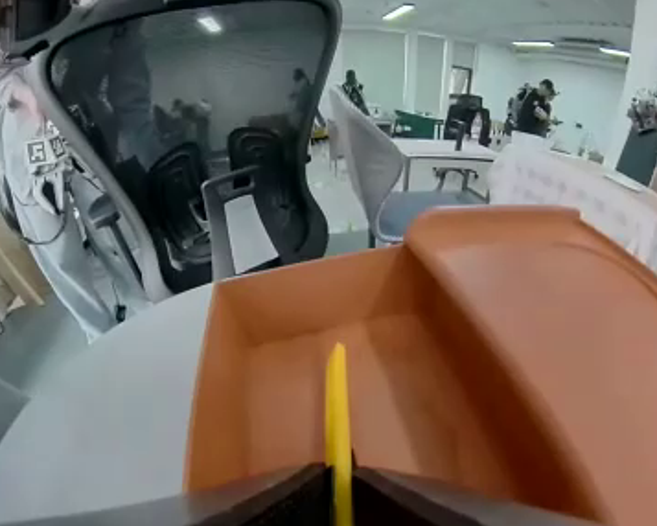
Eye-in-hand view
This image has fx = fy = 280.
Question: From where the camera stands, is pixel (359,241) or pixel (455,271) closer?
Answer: Pixel (455,271)

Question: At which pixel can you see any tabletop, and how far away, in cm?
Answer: (111,390), 16.1 cm

